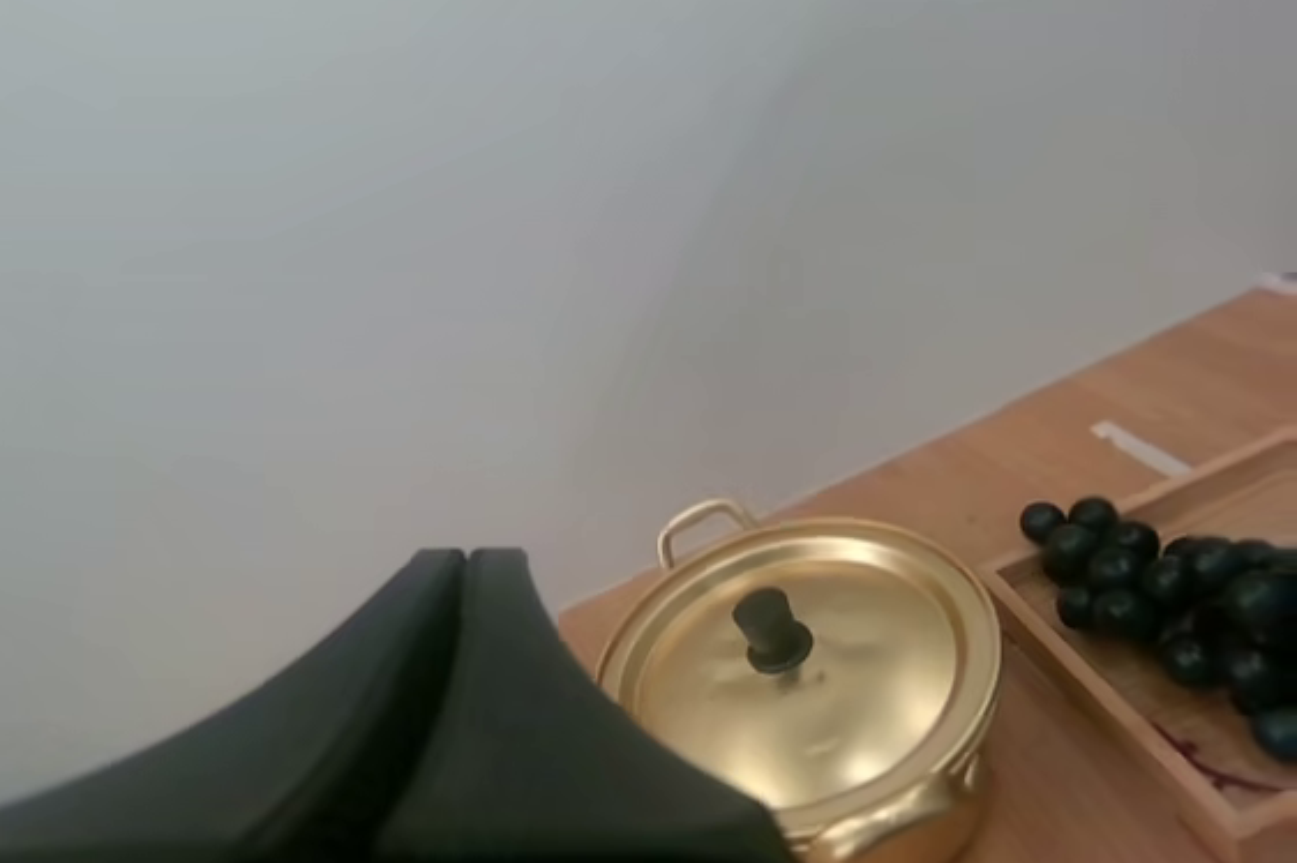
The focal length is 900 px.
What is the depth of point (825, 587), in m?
0.40
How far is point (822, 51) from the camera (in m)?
0.48
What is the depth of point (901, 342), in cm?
55.4
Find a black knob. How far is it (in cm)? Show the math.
Pixel: (781, 642)
Endpoints: (745, 596), (793, 666)
Apparent size = sqrt((793 - 745)^2 + (666 - 596)^2) = 85 px
Physical size ≈ 3.3 cm
Depth = focal length * physical size / apparent size = 900 * 3.3 / 85 = 34.9 cm
